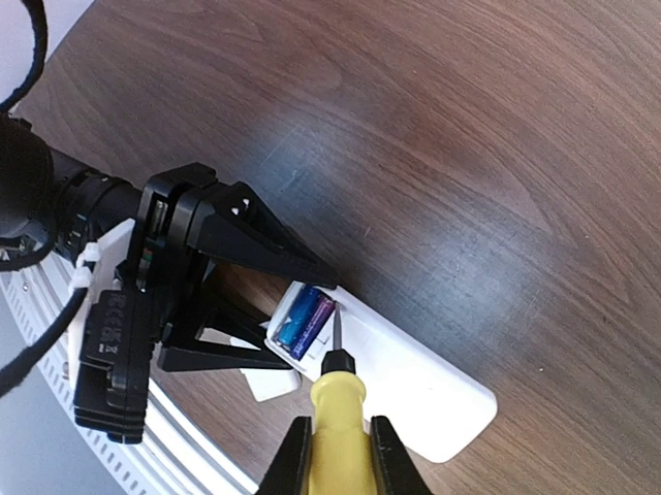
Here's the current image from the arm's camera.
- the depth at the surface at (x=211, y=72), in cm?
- 26.7 cm
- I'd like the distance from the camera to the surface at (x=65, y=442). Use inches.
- 9.9 in
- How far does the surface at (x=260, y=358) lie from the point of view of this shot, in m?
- 0.186 m
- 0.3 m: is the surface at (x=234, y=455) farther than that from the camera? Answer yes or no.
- No
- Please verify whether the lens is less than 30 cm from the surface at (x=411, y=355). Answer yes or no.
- Yes
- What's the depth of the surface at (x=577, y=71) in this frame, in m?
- 0.210 m
